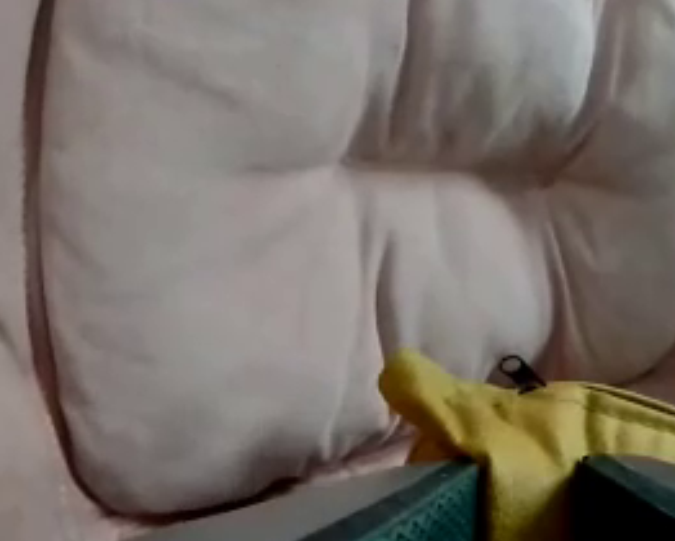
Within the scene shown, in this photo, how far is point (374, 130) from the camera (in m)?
0.154

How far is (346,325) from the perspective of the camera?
16.2 cm

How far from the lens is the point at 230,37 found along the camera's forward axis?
0.392 feet

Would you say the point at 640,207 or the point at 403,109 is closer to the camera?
the point at 403,109

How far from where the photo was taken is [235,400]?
14.9 cm

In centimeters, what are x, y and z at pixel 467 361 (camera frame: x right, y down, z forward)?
(6.0, 4.5, 17.9)

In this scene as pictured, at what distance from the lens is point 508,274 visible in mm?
181

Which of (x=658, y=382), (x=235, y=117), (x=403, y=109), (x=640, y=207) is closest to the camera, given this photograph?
(x=235, y=117)

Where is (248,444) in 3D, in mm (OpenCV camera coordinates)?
(-37, 65, 153)

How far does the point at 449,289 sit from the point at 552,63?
11.7 centimetres

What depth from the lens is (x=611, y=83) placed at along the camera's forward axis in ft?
0.494

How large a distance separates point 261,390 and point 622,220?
20.1 cm

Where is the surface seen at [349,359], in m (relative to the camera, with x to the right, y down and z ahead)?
(0.004, 0.035, 0.161)

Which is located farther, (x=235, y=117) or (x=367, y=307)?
(x=367, y=307)

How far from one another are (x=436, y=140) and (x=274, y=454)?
0.145m

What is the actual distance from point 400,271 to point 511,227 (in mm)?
64

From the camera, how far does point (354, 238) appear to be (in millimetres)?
165

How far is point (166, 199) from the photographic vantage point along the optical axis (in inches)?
5.22

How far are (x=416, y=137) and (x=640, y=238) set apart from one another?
14.7 cm

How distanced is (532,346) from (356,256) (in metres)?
0.107

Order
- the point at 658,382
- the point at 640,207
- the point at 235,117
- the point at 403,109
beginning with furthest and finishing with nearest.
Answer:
the point at 658,382 > the point at 640,207 > the point at 403,109 > the point at 235,117

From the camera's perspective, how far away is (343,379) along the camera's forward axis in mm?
160

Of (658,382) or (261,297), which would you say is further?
(658,382)
